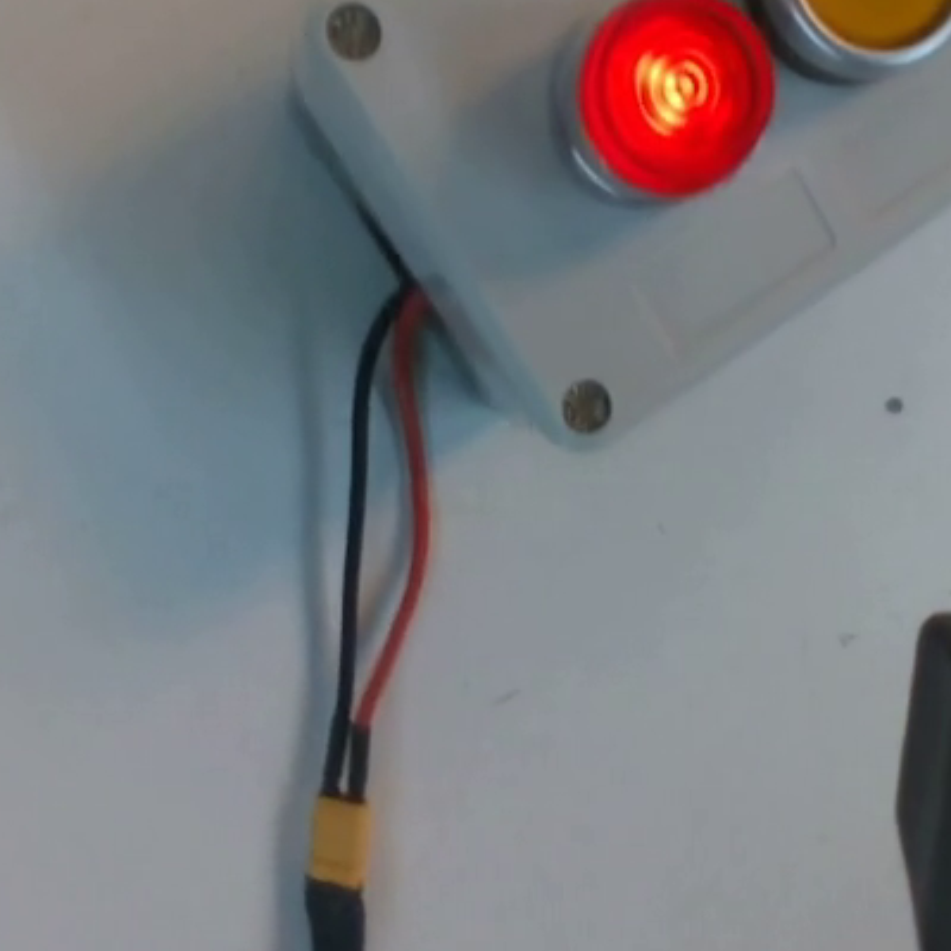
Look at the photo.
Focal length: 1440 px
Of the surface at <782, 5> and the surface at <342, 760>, the surface at <782, 5> is higher.
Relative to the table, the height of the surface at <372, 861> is 0 inches.
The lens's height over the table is 10 inches.
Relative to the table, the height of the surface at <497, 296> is 3 inches.
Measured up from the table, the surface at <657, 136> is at 3 inches.
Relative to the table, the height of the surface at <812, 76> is 3 inches.
